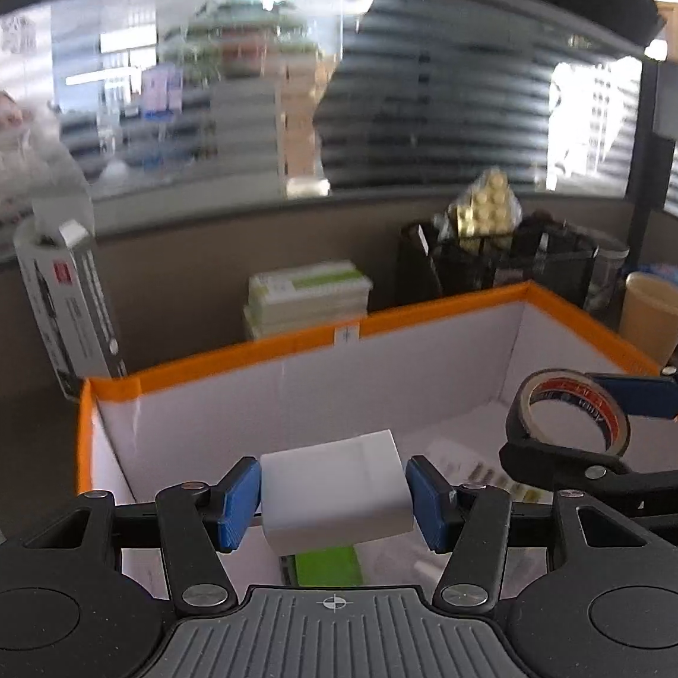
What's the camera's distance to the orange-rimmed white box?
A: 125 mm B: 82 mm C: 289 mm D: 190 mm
C
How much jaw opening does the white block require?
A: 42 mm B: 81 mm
A
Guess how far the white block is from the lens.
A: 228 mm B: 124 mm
B
